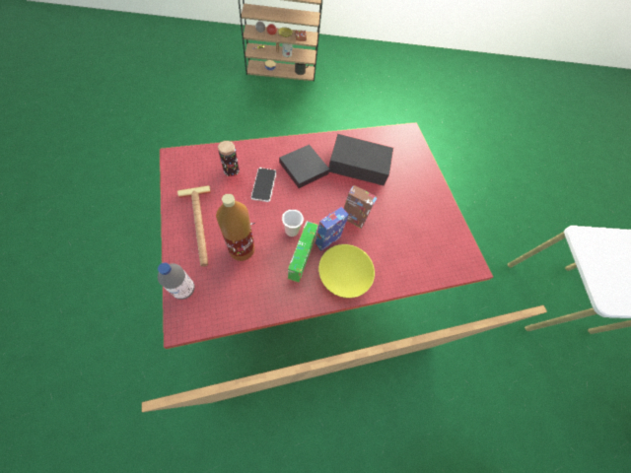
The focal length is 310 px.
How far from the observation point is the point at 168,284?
85.2cm

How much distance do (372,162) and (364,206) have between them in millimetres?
262

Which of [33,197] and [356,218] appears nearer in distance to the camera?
[356,218]

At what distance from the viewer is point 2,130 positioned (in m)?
2.00

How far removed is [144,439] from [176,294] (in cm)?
89.1

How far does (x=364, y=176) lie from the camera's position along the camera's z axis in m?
1.23

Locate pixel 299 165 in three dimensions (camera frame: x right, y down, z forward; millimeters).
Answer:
(-63, -279, 1212)

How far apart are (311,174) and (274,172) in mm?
145

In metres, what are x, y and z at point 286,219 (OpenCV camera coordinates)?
(-0.101, -0.060, 1.081)

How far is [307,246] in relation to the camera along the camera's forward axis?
0.99m

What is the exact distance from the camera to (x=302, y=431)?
4.651 feet

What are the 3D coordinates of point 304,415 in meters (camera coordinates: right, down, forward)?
(-0.053, 0.832, 1.446)

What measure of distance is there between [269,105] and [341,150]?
4.452 ft

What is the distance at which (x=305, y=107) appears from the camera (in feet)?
7.73

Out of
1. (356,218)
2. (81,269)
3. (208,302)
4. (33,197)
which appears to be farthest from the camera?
(33,197)

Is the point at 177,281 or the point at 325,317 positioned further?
the point at 325,317

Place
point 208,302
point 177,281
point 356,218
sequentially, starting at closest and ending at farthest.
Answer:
point 177,281, point 208,302, point 356,218

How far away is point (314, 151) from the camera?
1251 mm

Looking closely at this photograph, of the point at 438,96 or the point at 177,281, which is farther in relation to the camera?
the point at 438,96

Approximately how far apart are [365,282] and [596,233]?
130.5 centimetres

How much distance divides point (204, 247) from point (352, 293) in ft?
1.68

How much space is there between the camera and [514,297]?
5.973 feet

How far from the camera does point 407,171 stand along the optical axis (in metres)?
1.29
